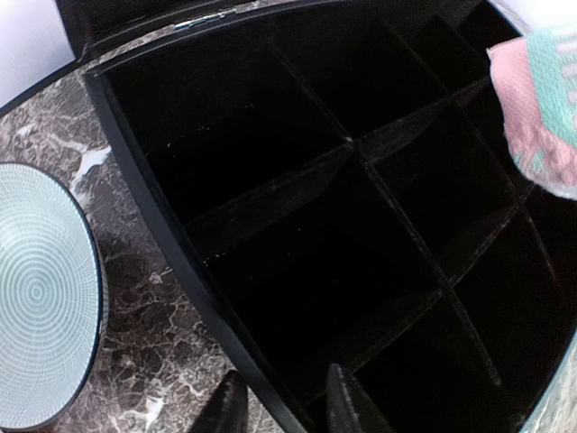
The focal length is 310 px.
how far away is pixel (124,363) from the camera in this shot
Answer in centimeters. 13.7
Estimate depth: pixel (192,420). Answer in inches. 5.3
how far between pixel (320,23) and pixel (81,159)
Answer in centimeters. 16.3
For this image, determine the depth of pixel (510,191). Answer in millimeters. 149
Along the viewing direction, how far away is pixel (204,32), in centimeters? 11.5
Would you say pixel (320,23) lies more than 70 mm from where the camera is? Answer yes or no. yes
